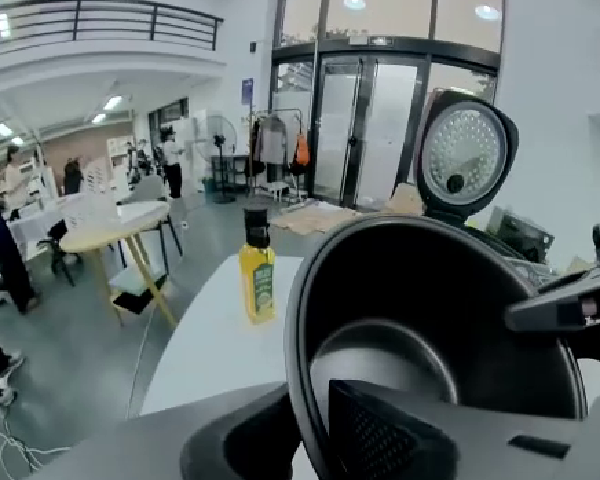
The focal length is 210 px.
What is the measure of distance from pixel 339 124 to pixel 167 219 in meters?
2.780

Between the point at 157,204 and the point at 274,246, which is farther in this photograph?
the point at 274,246

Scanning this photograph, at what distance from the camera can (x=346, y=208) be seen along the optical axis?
11.412 ft

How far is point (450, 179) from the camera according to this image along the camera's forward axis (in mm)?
414

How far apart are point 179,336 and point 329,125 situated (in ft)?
11.814

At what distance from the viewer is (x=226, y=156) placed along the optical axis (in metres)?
3.814

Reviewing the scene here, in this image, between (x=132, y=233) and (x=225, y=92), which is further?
(x=225, y=92)

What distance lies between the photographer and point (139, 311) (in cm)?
92.0

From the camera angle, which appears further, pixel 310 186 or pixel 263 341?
pixel 310 186

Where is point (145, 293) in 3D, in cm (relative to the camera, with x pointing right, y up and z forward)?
(-87.4, -26.8, 100.0)

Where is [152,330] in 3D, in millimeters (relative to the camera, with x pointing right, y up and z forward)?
(-962, -541, 1101)

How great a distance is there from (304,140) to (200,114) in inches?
93.88

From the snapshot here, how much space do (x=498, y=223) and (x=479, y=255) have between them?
2.260 meters

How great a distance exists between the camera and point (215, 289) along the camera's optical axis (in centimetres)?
43.3

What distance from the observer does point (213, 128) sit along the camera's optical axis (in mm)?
3646

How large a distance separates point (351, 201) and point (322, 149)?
100.2cm

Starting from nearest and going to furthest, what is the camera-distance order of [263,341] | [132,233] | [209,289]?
[263,341]
[209,289]
[132,233]

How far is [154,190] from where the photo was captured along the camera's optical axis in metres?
1.657

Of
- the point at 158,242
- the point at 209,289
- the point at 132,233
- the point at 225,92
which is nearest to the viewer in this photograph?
the point at 209,289

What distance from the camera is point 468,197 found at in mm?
423

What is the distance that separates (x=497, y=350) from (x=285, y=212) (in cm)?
312.7

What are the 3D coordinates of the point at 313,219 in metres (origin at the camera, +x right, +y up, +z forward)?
(0.185, 0.300, 3.000)

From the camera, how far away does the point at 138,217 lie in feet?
2.665
